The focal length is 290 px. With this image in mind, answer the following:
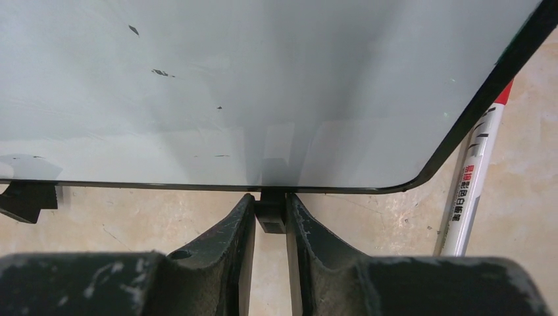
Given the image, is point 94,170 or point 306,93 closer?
point 306,93

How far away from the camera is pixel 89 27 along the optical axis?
0.07 meters

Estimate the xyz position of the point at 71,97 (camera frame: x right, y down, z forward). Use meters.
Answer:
(-0.068, -0.020, 0.091)

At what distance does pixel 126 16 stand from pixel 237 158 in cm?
6.4

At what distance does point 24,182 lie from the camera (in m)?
0.16

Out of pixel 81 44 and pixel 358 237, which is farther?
pixel 358 237

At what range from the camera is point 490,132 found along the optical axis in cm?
13.8

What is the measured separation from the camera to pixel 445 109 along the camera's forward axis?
82mm

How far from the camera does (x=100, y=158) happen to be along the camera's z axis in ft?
0.42

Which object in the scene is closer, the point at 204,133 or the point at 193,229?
the point at 204,133

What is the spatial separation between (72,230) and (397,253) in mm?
212

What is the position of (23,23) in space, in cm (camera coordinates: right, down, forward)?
(-6.3, -3.4, 7.0)

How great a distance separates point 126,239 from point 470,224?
0.670 feet

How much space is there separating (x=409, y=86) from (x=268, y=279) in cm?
14.0

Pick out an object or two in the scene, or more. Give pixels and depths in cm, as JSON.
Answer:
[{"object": "table", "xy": [131, 220], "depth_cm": 18.6}, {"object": "whiteboard", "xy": [263, 86], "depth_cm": 8.1}]

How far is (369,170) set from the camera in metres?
0.12

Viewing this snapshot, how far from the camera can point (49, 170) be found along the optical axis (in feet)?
0.47

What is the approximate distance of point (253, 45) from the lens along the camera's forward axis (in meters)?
0.07
